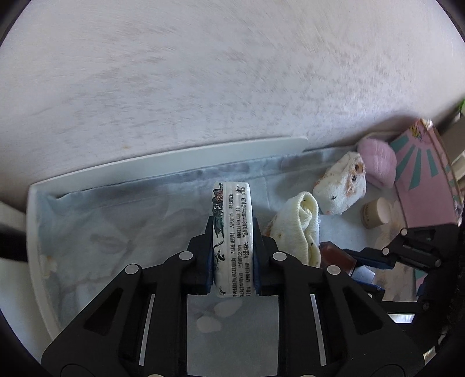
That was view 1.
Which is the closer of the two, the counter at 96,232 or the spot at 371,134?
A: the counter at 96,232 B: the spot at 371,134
A
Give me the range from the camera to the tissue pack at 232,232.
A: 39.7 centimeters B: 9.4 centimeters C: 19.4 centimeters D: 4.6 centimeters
B
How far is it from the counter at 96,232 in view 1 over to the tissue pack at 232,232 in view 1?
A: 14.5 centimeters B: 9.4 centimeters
A
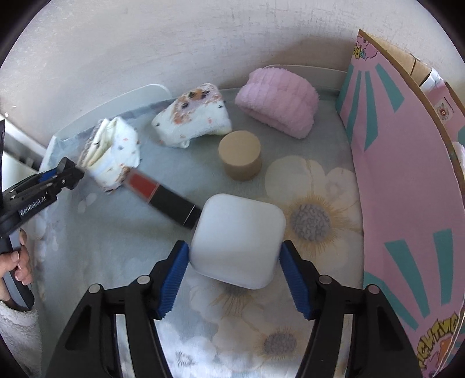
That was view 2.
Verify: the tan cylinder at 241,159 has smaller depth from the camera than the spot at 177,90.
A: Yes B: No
A
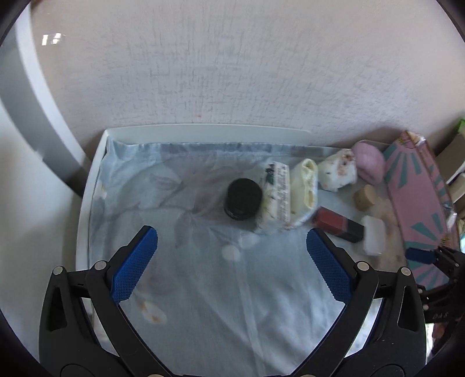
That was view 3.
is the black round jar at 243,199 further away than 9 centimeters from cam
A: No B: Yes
B
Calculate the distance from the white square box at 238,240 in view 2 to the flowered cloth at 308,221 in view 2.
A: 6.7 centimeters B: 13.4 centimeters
A
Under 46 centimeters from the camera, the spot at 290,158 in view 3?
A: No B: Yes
B
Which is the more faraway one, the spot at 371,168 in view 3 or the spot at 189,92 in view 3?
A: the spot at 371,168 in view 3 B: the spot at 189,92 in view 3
A
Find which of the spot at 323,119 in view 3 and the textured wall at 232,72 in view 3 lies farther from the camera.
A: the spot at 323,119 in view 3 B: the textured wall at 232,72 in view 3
A
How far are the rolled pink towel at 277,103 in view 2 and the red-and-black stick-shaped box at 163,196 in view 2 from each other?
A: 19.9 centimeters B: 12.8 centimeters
B
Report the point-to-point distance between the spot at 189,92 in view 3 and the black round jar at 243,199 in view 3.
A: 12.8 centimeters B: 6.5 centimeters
A
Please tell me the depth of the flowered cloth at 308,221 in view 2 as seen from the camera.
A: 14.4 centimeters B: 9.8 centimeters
A
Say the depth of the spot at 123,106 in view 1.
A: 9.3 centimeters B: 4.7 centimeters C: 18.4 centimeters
A
